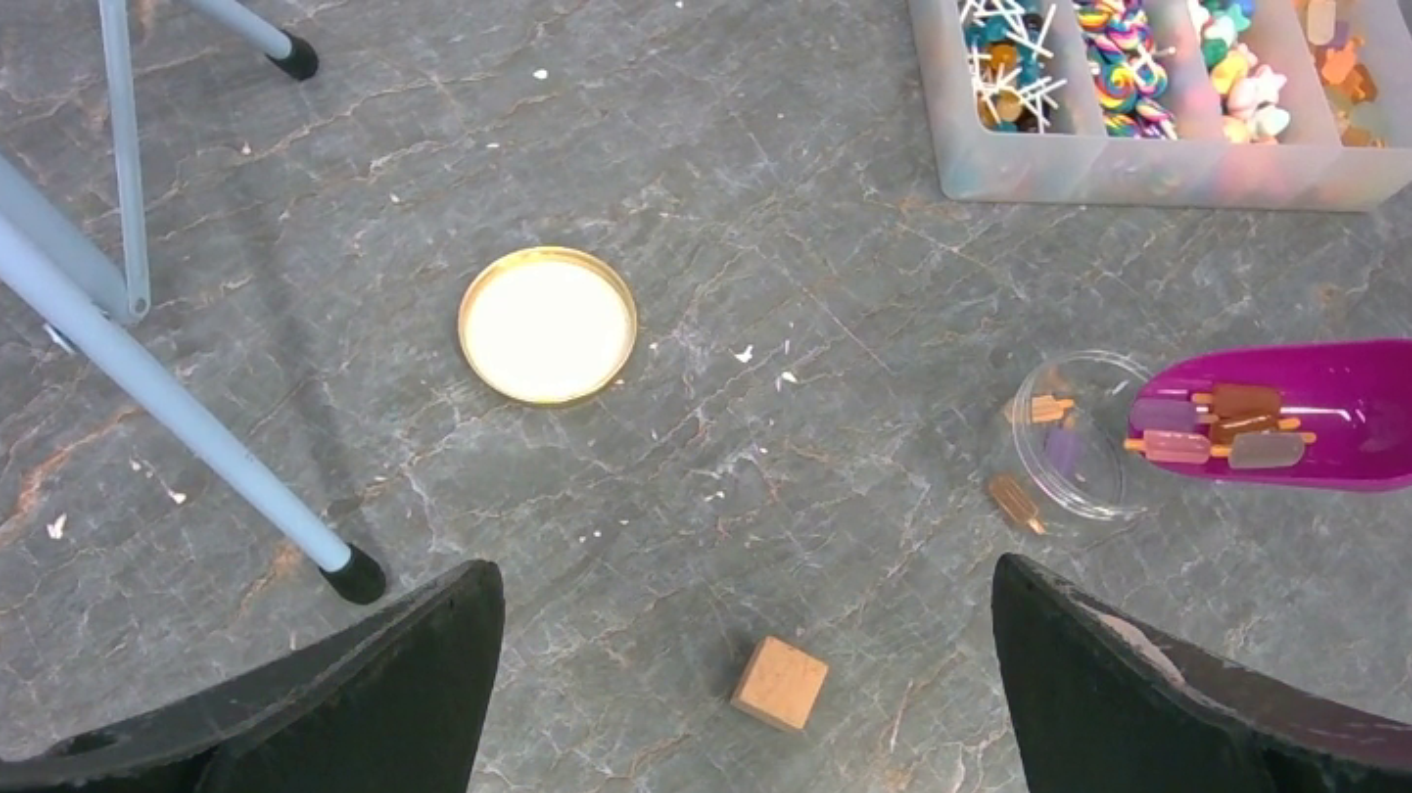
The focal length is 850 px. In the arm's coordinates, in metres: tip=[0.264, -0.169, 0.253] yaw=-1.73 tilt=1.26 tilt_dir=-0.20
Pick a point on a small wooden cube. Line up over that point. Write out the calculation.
Small wooden cube: at (780, 686)
Where the gripper would land: (684, 714)
Offset right in the image: about 0.038 m
Offset up in the image: about 0.009 m
Image right, in the arm's axes = (cos(yaw), sin(yaw)) = (cos(-1.73), sin(-1.73)) = (-0.159, -0.987)
Image up, in the arm's axes = (-sin(yaw), cos(yaw)) = (0.987, -0.159)
Move = offset right * image right + offset up * image up = 0.038 * (-0.159, -0.987) + 0.009 * (0.987, -0.159) = (0.003, -0.039) m
New position = tip + move = (0.264, -0.169) + (0.003, -0.039) = (0.267, -0.208) m
Length of the move = sqrt(0.003^2 + (-0.039)^2) = 0.039 m
Lined up to begin with (within 0.02 m)? 0.039 >= 0.02, so no
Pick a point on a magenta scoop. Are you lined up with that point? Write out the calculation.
Magenta scoop: at (1397, 402)
Where the gripper would land: (684, 714)
Offset right in the image: about 0.262 m
Offset up in the image: about 0.104 m
Image right, in the arm's axes = (cos(yaw), sin(yaw)) = (cos(-1.73), sin(-1.73)) = (-0.159, -0.987)
Image up, in the arm's axes = (-sin(yaw), cos(yaw)) = (0.987, -0.159)
Move = offset right * image right + offset up * image up = 0.262 * (-0.159, -0.987) + 0.104 * (0.987, -0.159) = (0.061, -0.275) m
New position = tip + move = (0.264, -0.169) + (0.061, -0.275) = (0.325, -0.444) m
Length of the move = sqrt(0.061^2 + (-0.275)^2) = 0.282 m
Lined up (within 0.02 m)? 0.282 >= 0.02, so no
